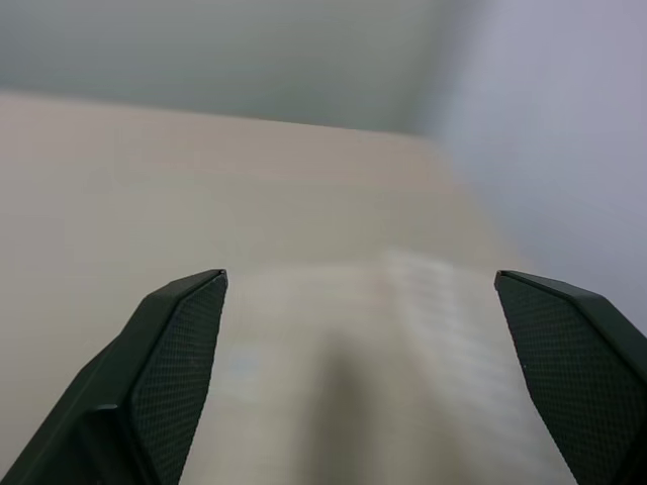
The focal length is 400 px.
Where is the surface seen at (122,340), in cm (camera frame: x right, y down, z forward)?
(-3.1, 1.6, 6.4)

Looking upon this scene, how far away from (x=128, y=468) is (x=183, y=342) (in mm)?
21

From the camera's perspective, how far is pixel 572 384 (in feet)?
0.23

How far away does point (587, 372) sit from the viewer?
68 millimetres

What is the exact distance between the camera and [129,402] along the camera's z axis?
0.06 m

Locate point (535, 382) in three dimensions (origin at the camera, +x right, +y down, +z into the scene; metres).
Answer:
(0.046, 0.030, 0.084)

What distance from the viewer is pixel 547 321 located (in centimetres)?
8.0

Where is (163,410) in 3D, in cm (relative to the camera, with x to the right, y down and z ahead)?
(-2.5, 2.7, 6.5)

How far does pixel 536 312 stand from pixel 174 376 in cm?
7.4

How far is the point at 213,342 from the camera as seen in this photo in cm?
9.4

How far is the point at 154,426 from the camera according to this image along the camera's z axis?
0.203 feet

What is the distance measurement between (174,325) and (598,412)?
0.07 meters

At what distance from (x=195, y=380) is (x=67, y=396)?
0.087 ft

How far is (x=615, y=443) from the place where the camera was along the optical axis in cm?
6.2

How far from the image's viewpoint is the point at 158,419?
0.206 feet

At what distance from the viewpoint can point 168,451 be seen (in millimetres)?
66
